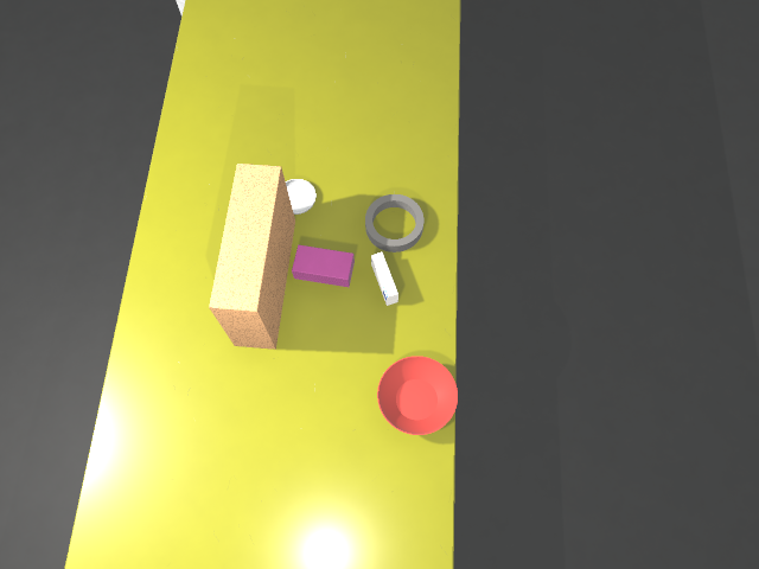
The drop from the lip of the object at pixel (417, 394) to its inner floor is 31 mm.
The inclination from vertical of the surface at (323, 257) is 90 degrees.
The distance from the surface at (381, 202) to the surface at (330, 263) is 150 mm.
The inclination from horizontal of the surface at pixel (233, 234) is 0 degrees.
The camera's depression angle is 67 degrees.
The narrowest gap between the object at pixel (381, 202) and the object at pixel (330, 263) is 47 mm.
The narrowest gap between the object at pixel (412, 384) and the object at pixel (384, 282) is 105 mm.
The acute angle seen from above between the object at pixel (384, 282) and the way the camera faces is 17 degrees.
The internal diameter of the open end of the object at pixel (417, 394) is 120 mm.
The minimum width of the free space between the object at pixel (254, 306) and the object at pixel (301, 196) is 9 mm.
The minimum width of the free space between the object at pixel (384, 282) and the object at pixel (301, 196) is 151 mm.
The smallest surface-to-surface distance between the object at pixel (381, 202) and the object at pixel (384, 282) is 21 mm.
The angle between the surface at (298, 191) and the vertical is 90 degrees.
